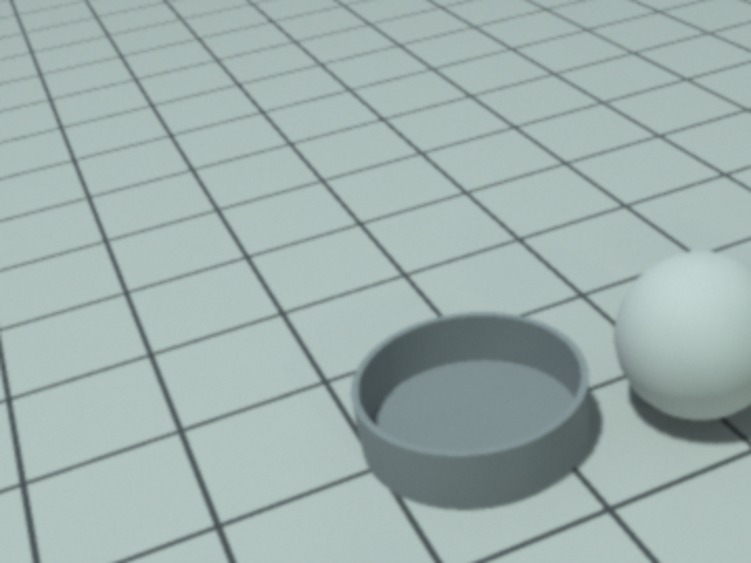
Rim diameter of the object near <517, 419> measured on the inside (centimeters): 7.6
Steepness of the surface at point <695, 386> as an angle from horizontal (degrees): 89
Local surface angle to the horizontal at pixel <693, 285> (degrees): 22
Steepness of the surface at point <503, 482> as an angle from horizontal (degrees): 89
